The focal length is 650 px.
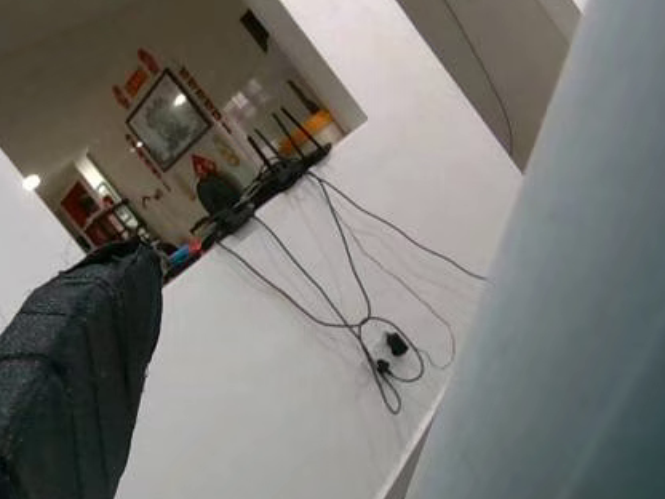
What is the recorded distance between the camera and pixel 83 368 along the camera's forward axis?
0.256 feet

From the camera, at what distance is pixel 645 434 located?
0.109 meters

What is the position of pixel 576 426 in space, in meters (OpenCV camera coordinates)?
(0.042, 0.031, 0.117)

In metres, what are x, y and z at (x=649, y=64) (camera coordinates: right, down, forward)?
(0.050, -0.029, 0.102)

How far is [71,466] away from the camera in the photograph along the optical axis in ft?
0.247

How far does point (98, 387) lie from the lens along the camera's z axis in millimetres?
81

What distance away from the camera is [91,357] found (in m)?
0.080

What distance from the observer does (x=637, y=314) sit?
0.106 metres

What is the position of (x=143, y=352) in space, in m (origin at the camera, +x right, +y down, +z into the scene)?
(-0.029, 0.015, 0.098)

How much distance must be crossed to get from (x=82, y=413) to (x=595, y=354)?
0.082 m

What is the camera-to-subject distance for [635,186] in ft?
0.343

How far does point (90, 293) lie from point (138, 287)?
0.040ft

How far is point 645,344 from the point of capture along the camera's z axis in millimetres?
106

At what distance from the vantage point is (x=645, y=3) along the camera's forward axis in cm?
10.3

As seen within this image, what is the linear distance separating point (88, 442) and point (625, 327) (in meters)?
0.083
